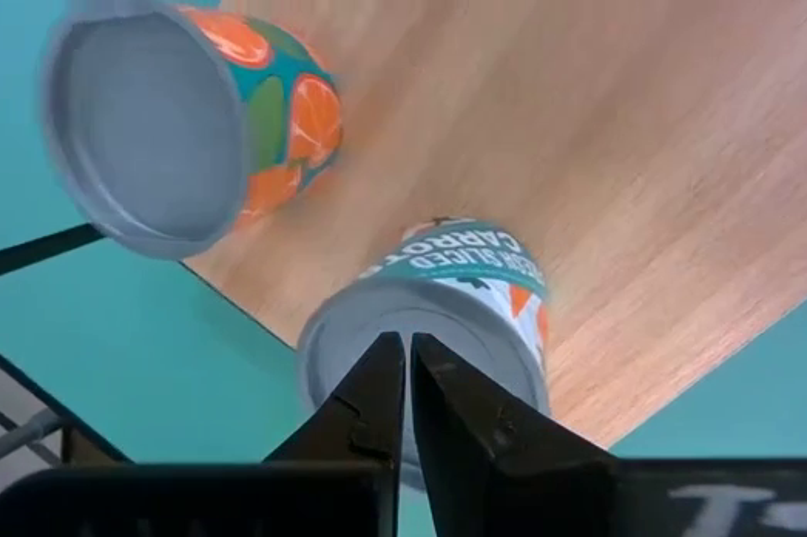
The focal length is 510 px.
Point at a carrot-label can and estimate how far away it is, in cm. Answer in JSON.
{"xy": [455, 301], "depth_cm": 11.8}
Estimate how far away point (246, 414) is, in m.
0.289
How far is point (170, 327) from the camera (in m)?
0.283
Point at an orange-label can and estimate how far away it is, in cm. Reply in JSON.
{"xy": [170, 131], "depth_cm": 13.1}
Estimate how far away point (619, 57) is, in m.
0.136
